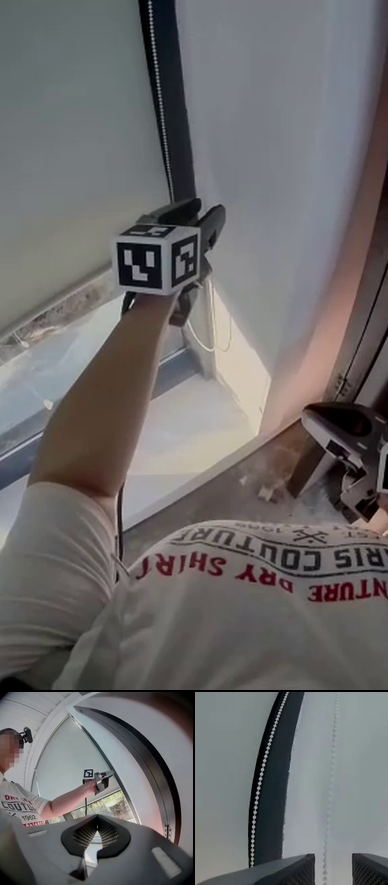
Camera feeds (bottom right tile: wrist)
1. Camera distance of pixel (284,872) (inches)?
2.6
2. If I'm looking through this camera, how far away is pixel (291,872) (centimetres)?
6.7
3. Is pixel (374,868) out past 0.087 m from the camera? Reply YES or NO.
NO
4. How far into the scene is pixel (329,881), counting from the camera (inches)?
4.9
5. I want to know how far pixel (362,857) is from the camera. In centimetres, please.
6.9
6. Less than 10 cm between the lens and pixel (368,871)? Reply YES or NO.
YES
